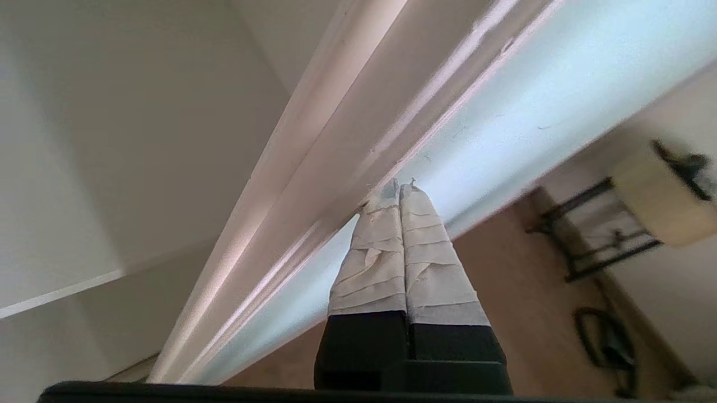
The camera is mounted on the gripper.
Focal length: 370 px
Distance from camera to the spot at 8,261: does it exceed 14 cm? True or false? Answer: True.
I'm trying to figure out if the spot at 82,58 or the spot at 173,241 is closer to the camera. Which? Answer: spot at 173,241
The spot at 49,110 — depth (centimetres)? Answer: 35.1
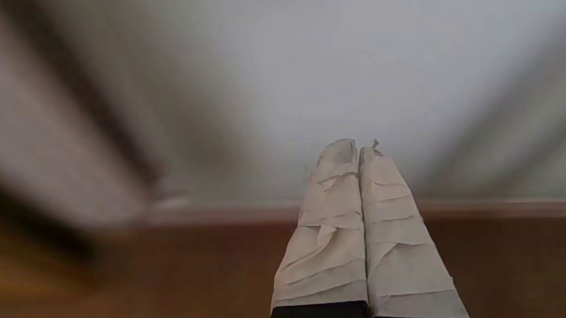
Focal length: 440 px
Distance from camera to the spot at 520,89: does it exceed 21 cm? True or false? Answer: True.
I'm trying to figure out if the spot at 357,4 or the spot at 186,215 is closer to the camera. Which? Answer: spot at 357,4
The spot at 274,37 — depth (centimetres)? Answer: 41.6
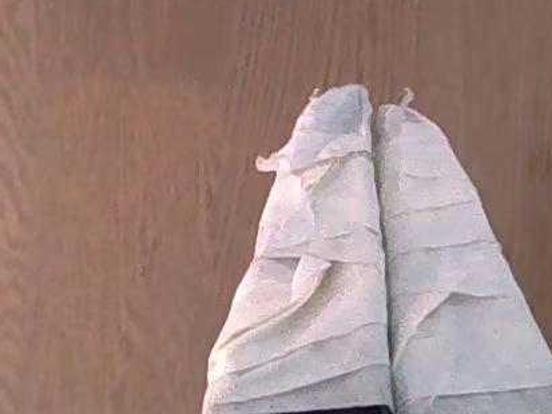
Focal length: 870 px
Distance from camera to the spot at 209,178: does it exceed 40 cm? True or false? Answer: True.
The spot at 71,283 — depth (centimetres)? Answer: 61.7
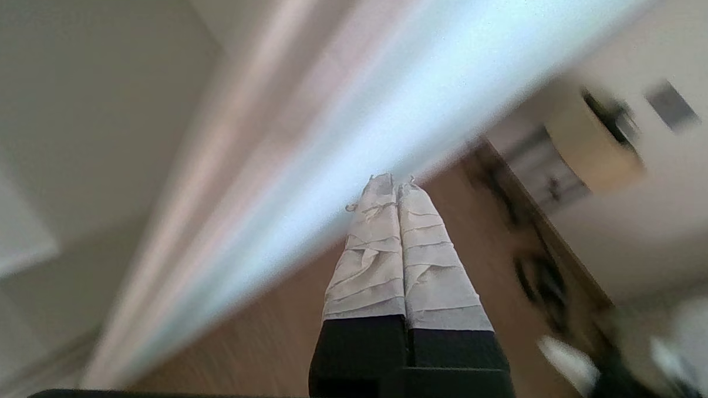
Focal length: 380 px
Distance from camera to the spot at 128,51: does it exceed 80 cm? True or false? Answer: False.
The spot at 12,24 — depth (centimetres)? Answer: 42.8
